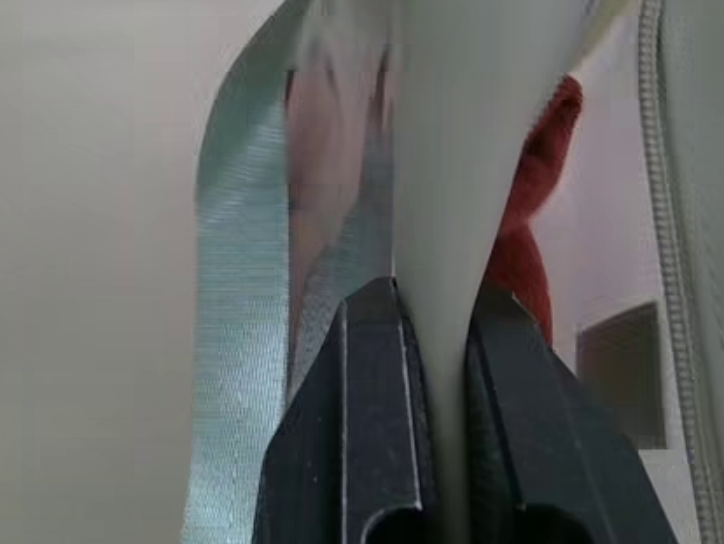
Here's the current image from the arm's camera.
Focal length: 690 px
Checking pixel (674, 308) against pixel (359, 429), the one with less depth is pixel (359, 429).
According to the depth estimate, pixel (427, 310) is 74 millimetres from the camera.
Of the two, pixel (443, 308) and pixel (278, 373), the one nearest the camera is pixel (443, 308).
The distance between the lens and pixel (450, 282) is 75 millimetres.
